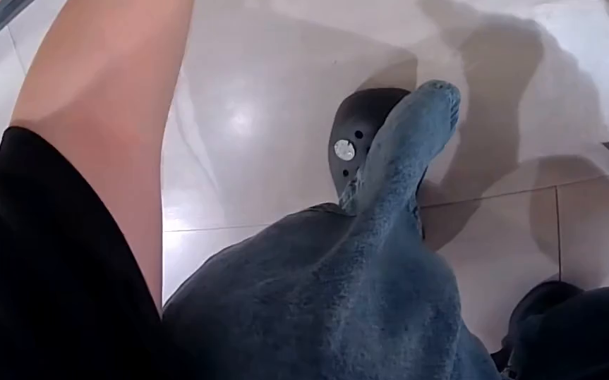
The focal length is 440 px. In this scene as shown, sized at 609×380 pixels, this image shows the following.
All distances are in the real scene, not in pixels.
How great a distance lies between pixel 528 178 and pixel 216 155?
0.402m

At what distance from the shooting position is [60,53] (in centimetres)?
16.5

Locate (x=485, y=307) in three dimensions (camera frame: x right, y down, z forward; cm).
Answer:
(25.5, 17.5, 57.2)

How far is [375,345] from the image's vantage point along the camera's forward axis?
0.144 m

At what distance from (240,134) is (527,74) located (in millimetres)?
355

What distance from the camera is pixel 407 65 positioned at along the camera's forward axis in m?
0.437

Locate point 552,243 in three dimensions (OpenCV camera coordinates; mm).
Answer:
(312, 78, 486)

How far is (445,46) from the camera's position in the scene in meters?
0.411

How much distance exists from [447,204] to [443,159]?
0.061 meters

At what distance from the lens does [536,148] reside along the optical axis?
432 mm

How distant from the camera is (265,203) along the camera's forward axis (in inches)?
23.24

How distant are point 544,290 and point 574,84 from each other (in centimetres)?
29.6

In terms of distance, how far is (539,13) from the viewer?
358mm

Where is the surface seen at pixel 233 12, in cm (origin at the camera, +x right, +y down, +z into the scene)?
(-8.6, -20.5, 47.3)

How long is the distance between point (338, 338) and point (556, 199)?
43.1 centimetres

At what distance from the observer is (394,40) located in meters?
0.427

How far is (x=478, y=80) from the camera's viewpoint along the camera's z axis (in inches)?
16.45
